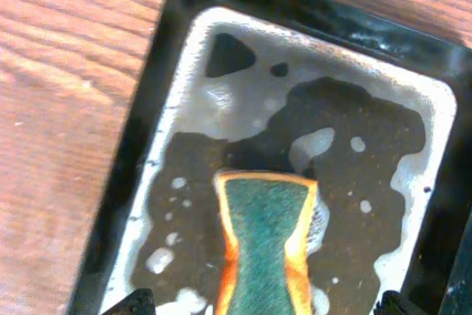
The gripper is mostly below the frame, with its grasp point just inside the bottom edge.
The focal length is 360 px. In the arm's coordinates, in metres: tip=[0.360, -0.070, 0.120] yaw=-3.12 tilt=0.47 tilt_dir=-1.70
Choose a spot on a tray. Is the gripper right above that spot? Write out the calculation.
Tray: at (291, 85)
Going straight down, the gripper lands at: (250, 245)
Gap right in the image: about 0.025 m
Gap up in the image: about 0.093 m
Image right, in the arm's axes = (cos(yaw), sin(yaw)) = (cos(-3.12), sin(-3.12)) = (-1.000, -0.022)
Image up, in the arm's axes = (-sin(yaw), cos(yaw)) = (0.022, -1.000)
Move = gap right * image right + gap up * image up = 0.025 * (-1.000, -0.022) + 0.093 * (0.022, -1.000) = (-0.023, -0.094) m
Target = tip + move = (0.360, -0.070) + (-0.023, -0.094) = (0.337, -0.164) m
Length of the move = sqrt((-0.023)^2 + (-0.094)^2) = 0.097 m
Lined up (within 0.02 m)? 0.097 >= 0.02, so no
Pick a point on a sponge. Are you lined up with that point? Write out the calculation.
Sponge: at (267, 199)
Going straight down, the gripper lands at: (250, 245)
Gap right in the image: about 0.009 m
Gap up in the image: about 0.025 m
Image right, in the arm's axes = (cos(yaw), sin(yaw)) = (cos(-3.12), sin(-3.12)) = (-1.000, -0.022)
Image up, in the arm's axes = (-sin(yaw), cos(yaw)) = (0.022, -1.000)
Move = gap right * image right + gap up * image up = 0.009 * (-1.000, -0.022) + 0.025 * (0.022, -1.000) = (-0.008, -0.025) m
Target = tip + move = (0.360, -0.070) + (-0.008, -0.025) = (0.352, -0.095) m
Length of the move = sqrt((-0.008)^2 + (-0.025)^2) = 0.026 m
Lined up (within 0.02 m)? 0.026 >= 0.02, so no
